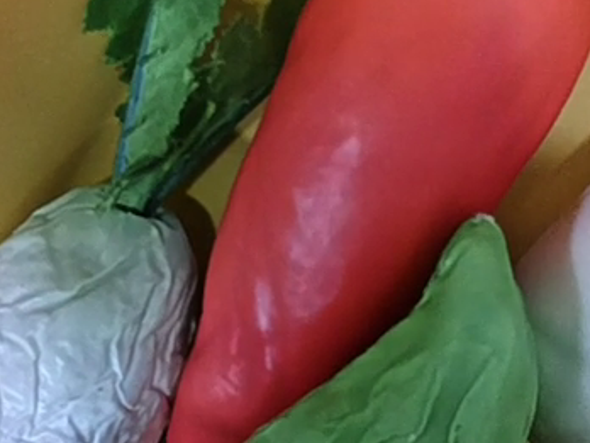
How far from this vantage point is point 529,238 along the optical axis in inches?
4.57

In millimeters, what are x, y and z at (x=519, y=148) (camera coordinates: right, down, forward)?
(34, -11, 82)

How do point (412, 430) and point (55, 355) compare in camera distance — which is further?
point (55, 355)

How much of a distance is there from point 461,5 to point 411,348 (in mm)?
47

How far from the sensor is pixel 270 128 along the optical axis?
0.090 meters

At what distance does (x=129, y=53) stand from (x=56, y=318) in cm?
4.9

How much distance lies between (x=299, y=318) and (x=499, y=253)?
0.032 metres

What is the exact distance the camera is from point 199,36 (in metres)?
0.090

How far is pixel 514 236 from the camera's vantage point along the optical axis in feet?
0.384

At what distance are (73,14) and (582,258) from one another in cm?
8.6

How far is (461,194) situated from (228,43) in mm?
44

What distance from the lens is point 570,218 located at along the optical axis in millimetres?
83

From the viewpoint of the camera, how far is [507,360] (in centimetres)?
7.2

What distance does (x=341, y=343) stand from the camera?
3.51 inches

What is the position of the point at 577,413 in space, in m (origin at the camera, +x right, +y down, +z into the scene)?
(0.043, 0.029, 0.078)

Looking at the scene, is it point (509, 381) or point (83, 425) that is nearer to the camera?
point (509, 381)

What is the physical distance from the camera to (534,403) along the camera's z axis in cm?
7.6

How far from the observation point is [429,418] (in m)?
0.071

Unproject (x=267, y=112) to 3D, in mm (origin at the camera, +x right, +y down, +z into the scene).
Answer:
(-4, -17, 92)

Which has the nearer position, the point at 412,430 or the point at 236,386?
the point at 412,430

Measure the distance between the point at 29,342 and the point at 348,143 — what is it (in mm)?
63
